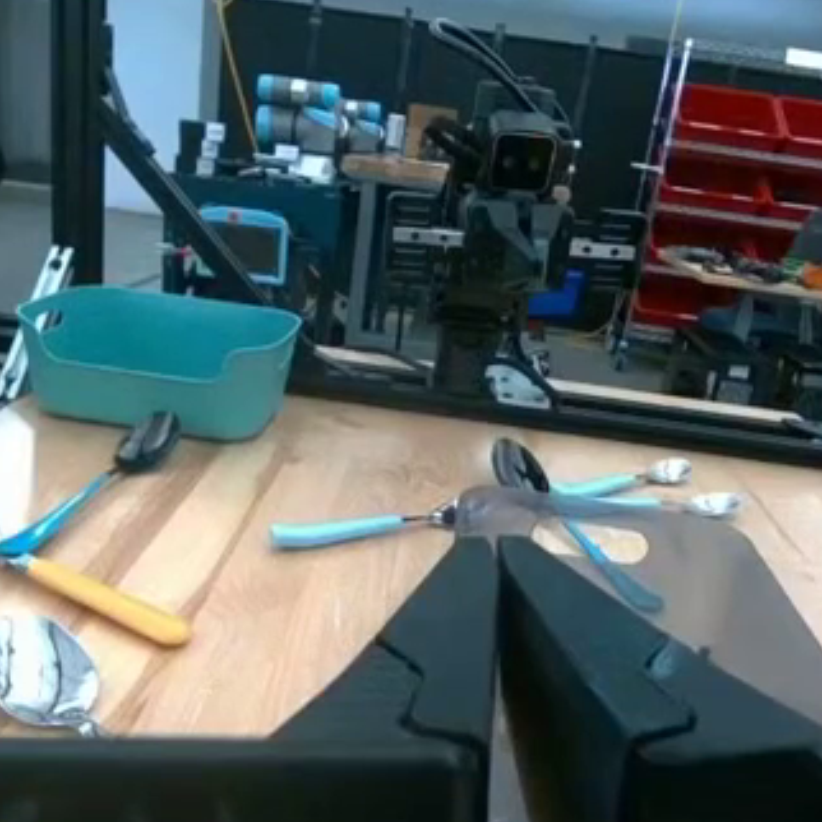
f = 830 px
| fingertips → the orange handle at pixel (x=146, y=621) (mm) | 324 |
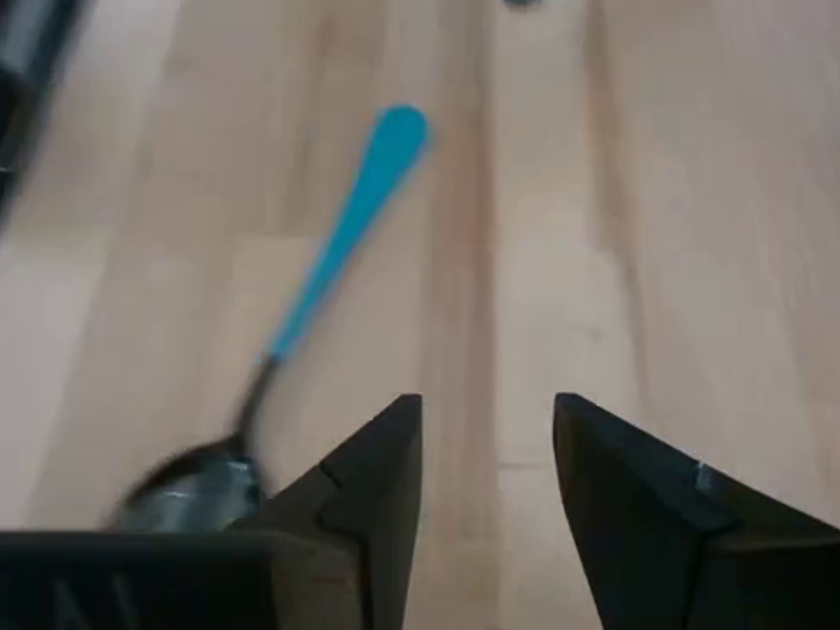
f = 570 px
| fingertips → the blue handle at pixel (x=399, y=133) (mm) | 139 |
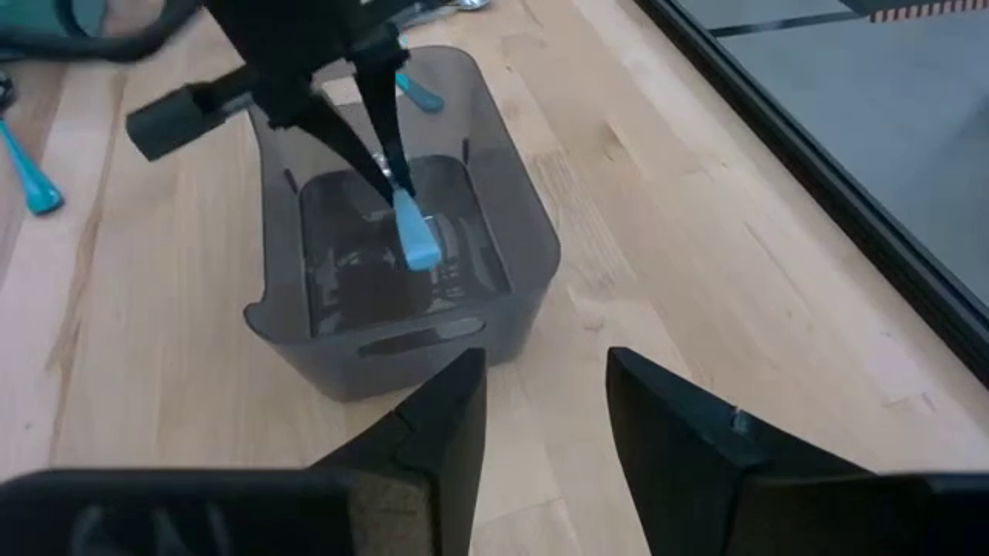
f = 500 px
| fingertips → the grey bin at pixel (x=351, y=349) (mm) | 126 |
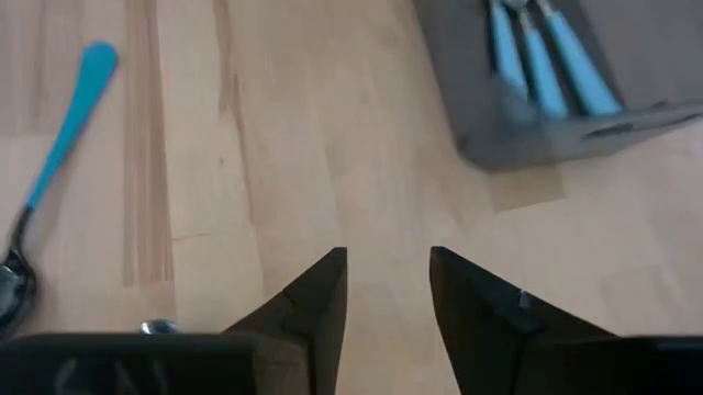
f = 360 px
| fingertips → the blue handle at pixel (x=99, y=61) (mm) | 229 |
